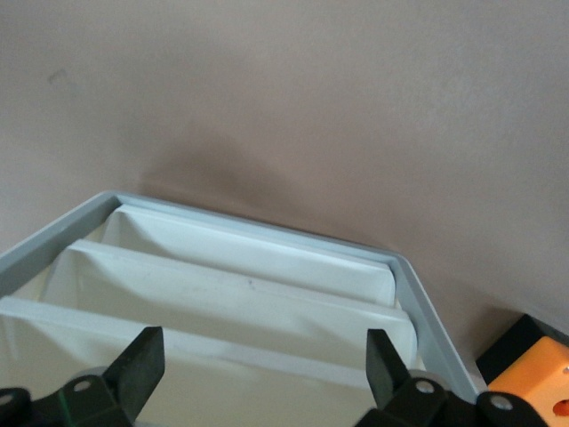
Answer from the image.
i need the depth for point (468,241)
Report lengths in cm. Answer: Estimated at 31.3 centimetres.
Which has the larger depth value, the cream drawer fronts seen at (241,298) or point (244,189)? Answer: Probably point (244,189).
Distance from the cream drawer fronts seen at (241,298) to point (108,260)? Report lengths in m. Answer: About 0.098 metres, straight-line.
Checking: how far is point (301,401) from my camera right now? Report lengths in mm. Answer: 192 millimetres, roughly.
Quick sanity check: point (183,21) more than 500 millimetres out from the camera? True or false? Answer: False.
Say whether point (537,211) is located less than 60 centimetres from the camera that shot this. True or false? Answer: True.
